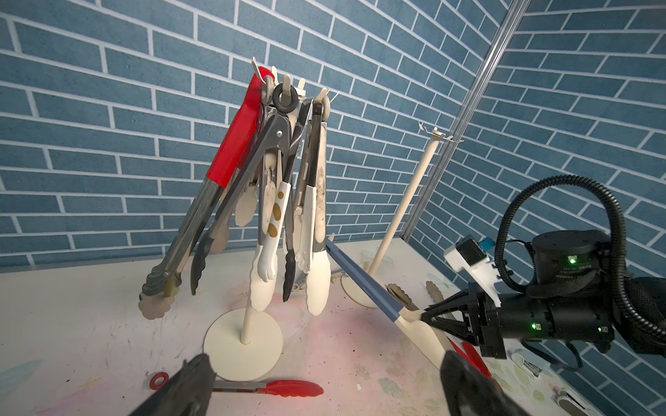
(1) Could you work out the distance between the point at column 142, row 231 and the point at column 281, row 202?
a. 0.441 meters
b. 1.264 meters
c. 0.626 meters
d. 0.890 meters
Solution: a.
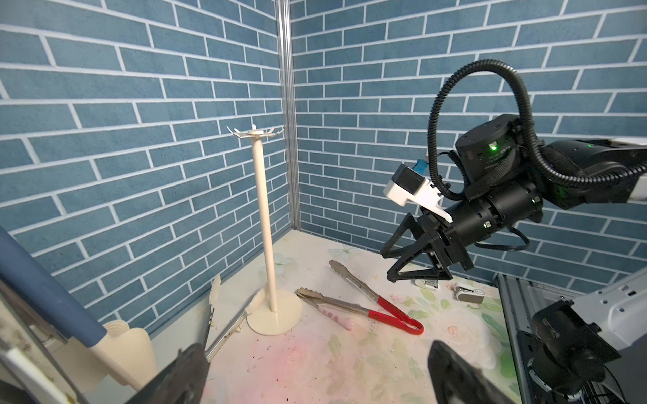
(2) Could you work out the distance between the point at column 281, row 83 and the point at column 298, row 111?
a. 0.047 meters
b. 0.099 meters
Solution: b.
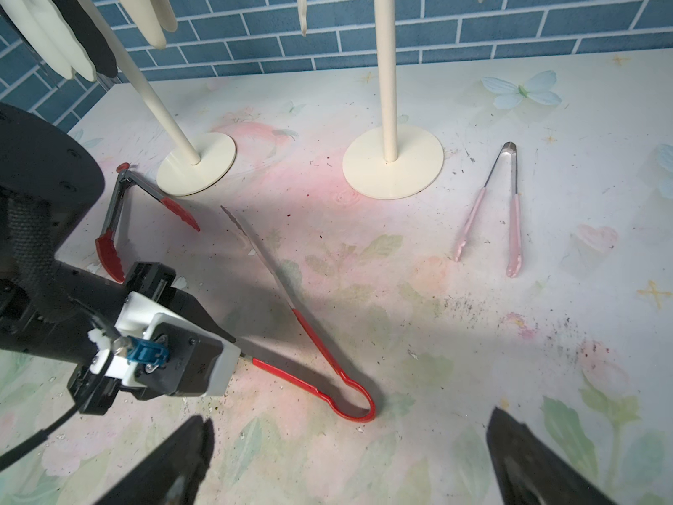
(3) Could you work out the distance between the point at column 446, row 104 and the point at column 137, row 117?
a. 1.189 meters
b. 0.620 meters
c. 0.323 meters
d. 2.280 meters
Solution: b.
